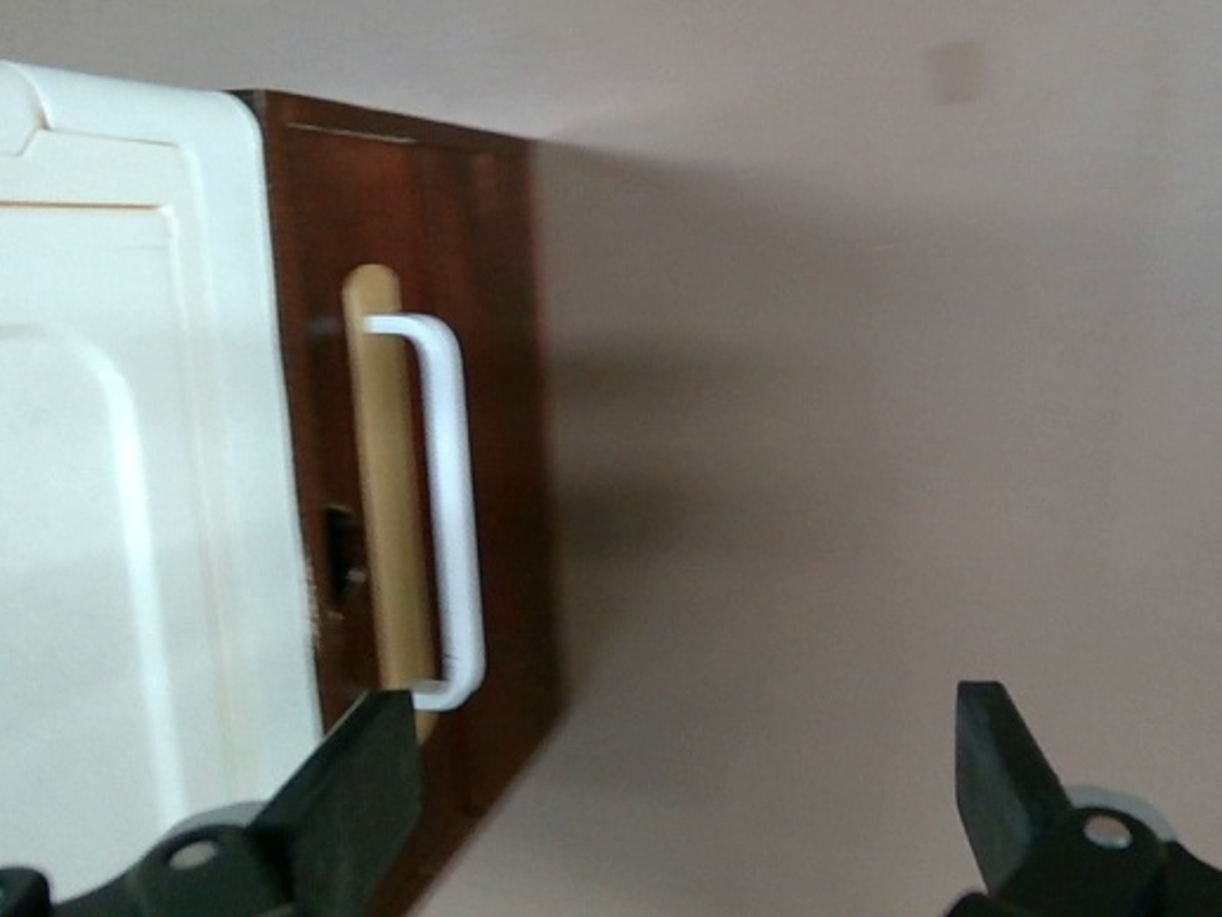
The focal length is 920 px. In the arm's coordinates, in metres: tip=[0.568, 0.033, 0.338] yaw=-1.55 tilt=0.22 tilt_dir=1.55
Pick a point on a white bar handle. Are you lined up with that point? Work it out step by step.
White bar handle: pixel (447, 504)
Where the gripper would land: (858, 364)
Error right in the picture: about -0.155 m
Error up in the picture: about -0.039 m
Picture right, in the arm's axes = (cos(yaw), sin(yaw)) = (cos(-1.55), sin(-1.55)) = (0.021, -1.000)
Picture up, in the arm's axes = (-sin(yaw), cos(yaw)) = (1.000, 0.021)
Move = error right * picture right + error up * picture up = -0.155 * (0.021, -1.000) + (-0.039) * (1.000, 0.021) = (-0.042, 0.154) m
Target = tip + move = (0.568, 0.033) + (-0.042, 0.154) = (0.526, 0.187) m
Length of the move = sqrt((-0.042)^2 + 0.154^2) = 0.160 m
Lined up (within 0.02 m)? 0.160 >= 0.02, so no
